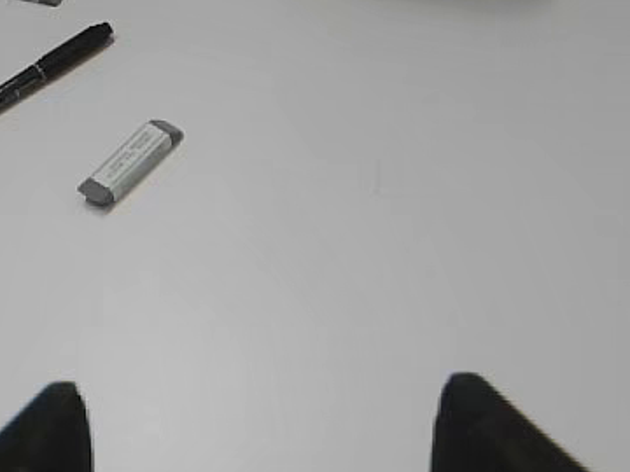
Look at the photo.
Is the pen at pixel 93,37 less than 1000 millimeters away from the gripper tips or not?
Yep.
